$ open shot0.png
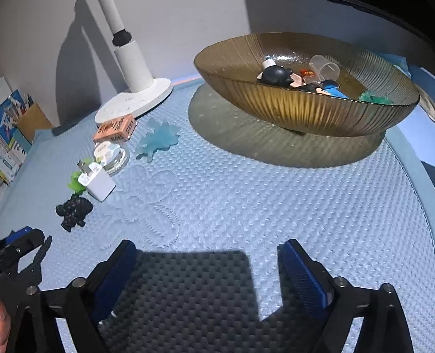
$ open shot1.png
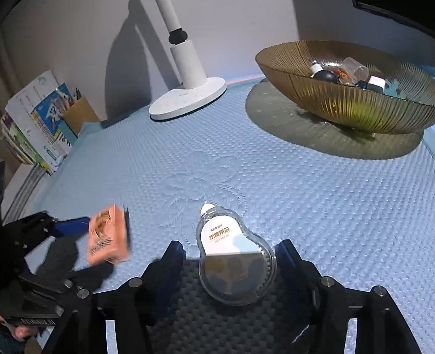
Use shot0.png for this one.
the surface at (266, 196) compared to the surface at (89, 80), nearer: the surface at (266, 196)
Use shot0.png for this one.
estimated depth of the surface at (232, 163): 172 mm
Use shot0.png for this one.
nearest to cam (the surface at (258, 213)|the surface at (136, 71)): the surface at (258, 213)
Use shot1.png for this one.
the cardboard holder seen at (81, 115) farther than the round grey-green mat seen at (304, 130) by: 257 mm
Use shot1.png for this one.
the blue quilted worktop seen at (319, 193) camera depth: 135 mm
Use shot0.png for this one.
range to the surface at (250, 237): 125 mm
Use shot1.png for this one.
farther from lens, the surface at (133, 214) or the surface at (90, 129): the surface at (90, 129)
